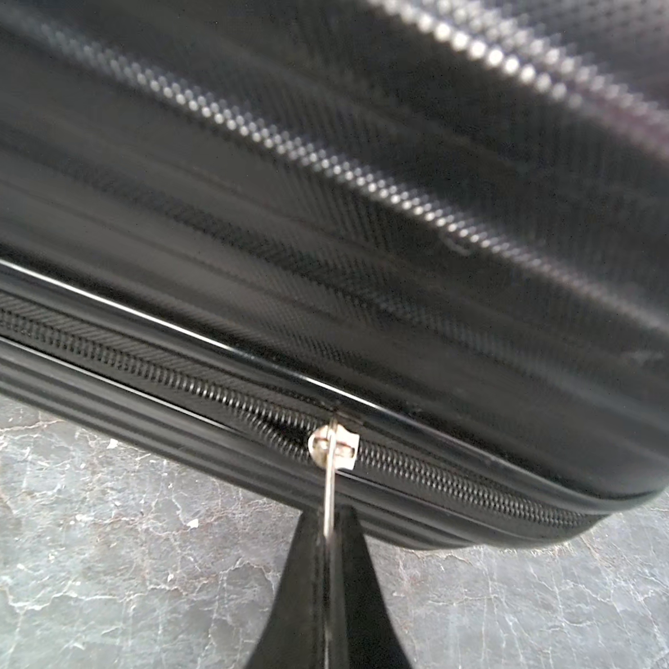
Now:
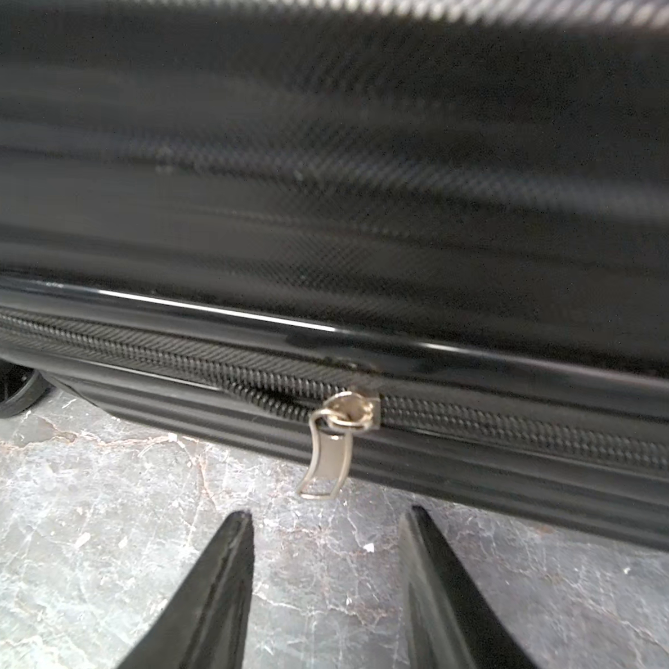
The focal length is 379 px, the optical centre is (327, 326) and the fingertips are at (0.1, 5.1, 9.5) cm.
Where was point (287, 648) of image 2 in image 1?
[101, 638]
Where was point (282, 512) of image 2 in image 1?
[99, 505]
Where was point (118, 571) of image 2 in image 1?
out of view
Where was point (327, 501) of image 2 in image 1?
[151, 486]
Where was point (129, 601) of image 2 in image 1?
out of view
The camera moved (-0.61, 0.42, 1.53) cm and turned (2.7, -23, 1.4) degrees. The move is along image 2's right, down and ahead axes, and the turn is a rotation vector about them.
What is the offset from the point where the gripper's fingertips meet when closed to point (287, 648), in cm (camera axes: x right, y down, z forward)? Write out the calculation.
In image 1: (101, 638)
Lens distortion: small
Without the rotation = (101, 638) rotated by (-2.7, 23, -1.4) degrees = (277, 627)
Parallax in y = 627 - 648 = -21 px
Pixels from centre = 627 - 326 = 301 px
Depth = (focal length * move down - pixels from centre * move ahead) / parallax = (379 * 0.42 - 301 * 1.53) / (-21) = (159.18 - 460.53) / (-21) = -301.35 / (-21) = 14.4 cm
Right of the camera ~ -1.5 cm
Down from the camera ~ 11.4 cm
Offset = (right, down, depth) - fingertips = (-1.5, 11.4, 14.4) - (0.1, 5.1, 9.5) = (-1.6, 6.3, 4.9) cm
Would closing now pinch that exact spot? no
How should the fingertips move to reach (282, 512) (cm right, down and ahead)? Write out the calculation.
In image 1: (99, 505)
Lens distortion: small
Without the rotation = (99, 505) rotated by (-2.7, 23, -1.4) degrees = (275, 505)
Parallax in x = 275 - 282 = -7 px, too small to triangulate
Depth by eye ~ 18.0 cm
Right of the camera ~ -2.1 cm
Down from the camera ~ 8.3 cm
Offset = (right, down, depth) - fingertips = (-2.1, 8.3, 18.0) - (0.1, 5.1, 9.5) = (-2.2, 3.2, 8.5) cm
Would closing now pinch that exact spot? no
